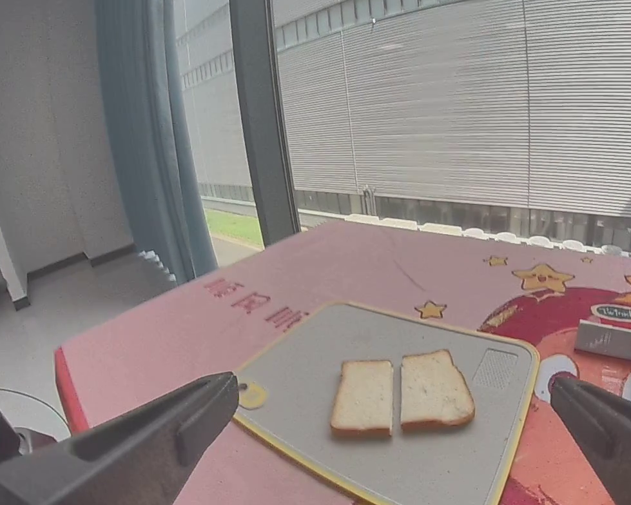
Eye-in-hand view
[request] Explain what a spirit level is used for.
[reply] A spirit level is used to check whether a surface is perfectly horizontal or vertical.
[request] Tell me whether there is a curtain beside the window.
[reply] Yes, a blue-grey curtain hangs beside the window.
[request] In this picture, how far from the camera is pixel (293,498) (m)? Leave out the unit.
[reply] 0.209
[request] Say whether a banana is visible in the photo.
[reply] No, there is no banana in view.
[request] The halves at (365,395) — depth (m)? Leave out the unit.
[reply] 0.264
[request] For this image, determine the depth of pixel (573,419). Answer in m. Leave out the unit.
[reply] 0.070
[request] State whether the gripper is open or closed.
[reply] Wide open
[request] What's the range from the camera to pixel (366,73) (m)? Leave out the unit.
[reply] 1.024
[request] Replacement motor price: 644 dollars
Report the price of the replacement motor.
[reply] The replacement motor costs 644 dollars.
